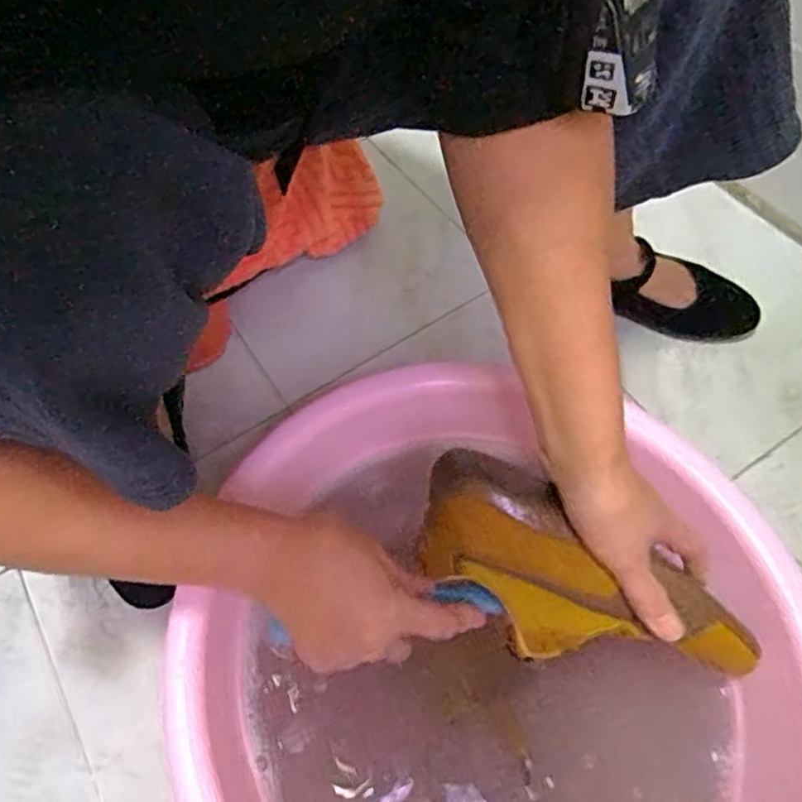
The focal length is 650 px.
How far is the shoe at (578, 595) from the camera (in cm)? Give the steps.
Edge pixels: (433, 463), (755, 668)
Actual span across the view ≈ 25.4 cm
Span in the image = √((755 − 433)² + (668 − 463)²) = 382 px
Depth = focal length × actual span / span in the image = 650 × 25.4 / 382 = 43.2 cm
